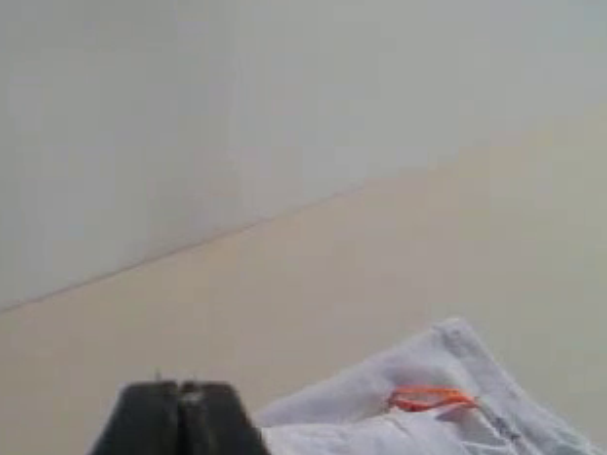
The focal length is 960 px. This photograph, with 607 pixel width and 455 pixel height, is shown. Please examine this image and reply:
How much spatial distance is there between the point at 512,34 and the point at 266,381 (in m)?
0.476

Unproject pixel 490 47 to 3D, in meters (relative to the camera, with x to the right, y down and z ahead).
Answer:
(0.180, -0.175, 0.965)

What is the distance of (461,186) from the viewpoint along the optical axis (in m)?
0.934

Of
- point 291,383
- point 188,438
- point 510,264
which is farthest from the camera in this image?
point 510,264

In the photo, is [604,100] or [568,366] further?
[604,100]

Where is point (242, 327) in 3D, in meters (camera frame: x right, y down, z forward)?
(-0.047, 0.077, 0.745)

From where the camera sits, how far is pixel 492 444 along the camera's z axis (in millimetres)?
599

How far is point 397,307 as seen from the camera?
2.489 feet

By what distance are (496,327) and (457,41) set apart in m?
0.325

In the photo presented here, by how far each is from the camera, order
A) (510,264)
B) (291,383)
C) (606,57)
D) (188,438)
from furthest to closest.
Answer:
1. (606,57)
2. (510,264)
3. (291,383)
4. (188,438)

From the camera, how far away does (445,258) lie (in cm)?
81.9

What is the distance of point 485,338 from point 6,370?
0.352 m

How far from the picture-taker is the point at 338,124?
0.898 meters

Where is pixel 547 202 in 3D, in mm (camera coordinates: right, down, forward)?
(214, -23, 896)

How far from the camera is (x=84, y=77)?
720 millimetres

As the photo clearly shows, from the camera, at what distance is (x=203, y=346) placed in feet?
2.375

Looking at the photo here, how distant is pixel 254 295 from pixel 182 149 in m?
0.139

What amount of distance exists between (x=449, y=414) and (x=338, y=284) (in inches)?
7.60

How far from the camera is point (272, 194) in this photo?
889mm

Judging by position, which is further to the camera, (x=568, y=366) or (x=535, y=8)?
(x=535, y=8)

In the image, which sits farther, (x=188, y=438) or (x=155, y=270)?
(x=155, y=270)

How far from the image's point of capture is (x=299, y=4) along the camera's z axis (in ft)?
2.654

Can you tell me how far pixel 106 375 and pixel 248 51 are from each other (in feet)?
0.966
